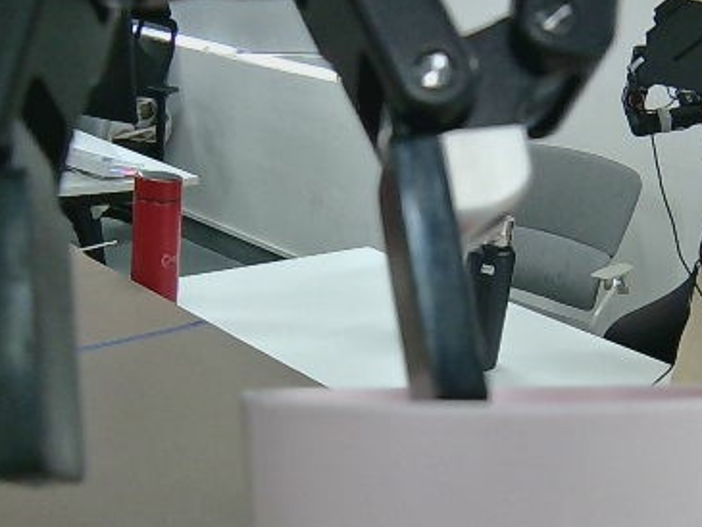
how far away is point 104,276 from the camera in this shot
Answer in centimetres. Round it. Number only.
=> 120
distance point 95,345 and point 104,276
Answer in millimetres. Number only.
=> 230
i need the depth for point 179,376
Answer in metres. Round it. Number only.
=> 0.94
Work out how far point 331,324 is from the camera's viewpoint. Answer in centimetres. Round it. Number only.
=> 139
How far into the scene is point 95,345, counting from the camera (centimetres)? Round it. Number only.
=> 98
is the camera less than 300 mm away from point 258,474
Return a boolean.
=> True
